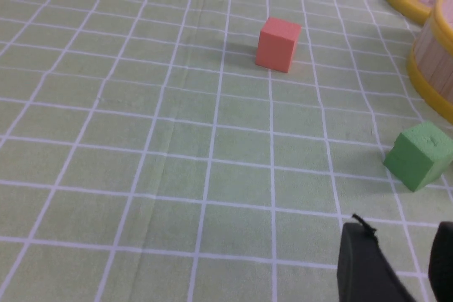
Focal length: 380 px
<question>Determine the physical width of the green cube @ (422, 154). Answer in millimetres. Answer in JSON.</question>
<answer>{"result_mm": 47}</answer>
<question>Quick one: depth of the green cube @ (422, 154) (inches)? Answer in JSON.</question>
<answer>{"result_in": 11.0}</answer>
